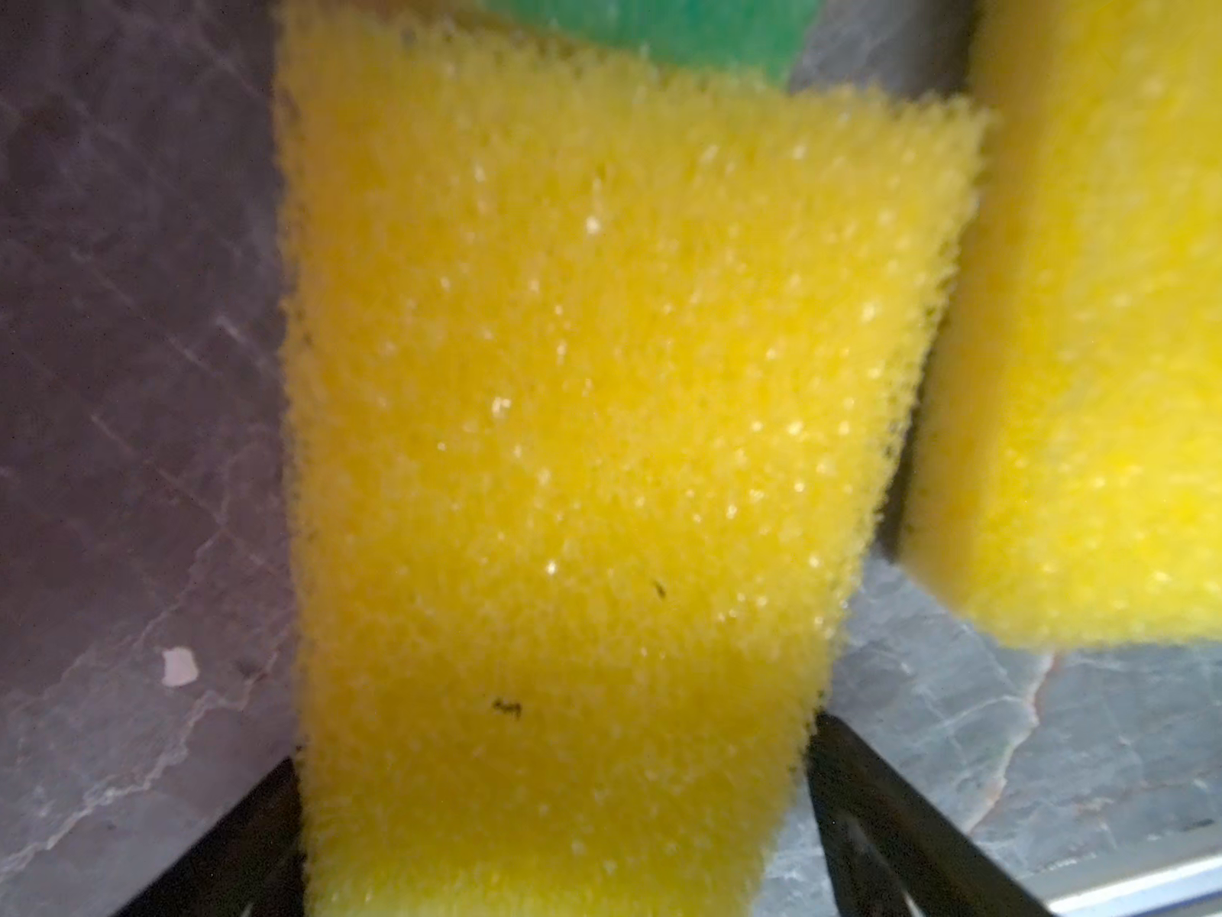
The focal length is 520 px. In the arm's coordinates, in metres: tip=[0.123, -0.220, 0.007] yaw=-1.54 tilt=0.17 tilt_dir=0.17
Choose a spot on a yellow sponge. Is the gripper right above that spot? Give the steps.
Yellow sponge: at (1110, 513)
Spot straight below the gripper: (572, 739)
Gap right in the picture: about 0.064 m
Gap up in the picture: about 0.052 m
Picture right, in the arm's axes = (cos(yaw), sin(yaw)) = (cos(-1.54), sin(-1.54)) = (0.031, -1.000)
Picture up, in the arm's axes = (-sin(yaw), cos(yaw)) = (1.000, 0.031)
Move = gap right * picture right + gap up * picture up = 0.064 * (0.031, -1.000) + 0.052 * (1.000, 0.031) = (0.054, -0.062) m
Goal = tip + move = (0.123, -0.220) + (0.054, -0.062) = (0.177, -0.282) m
Distance to move = sqrt(0.054^2 + (-0.062)^2) = 0.082 m
Lined up (within 0.02 m)? 0.082 >= 0.02, so no
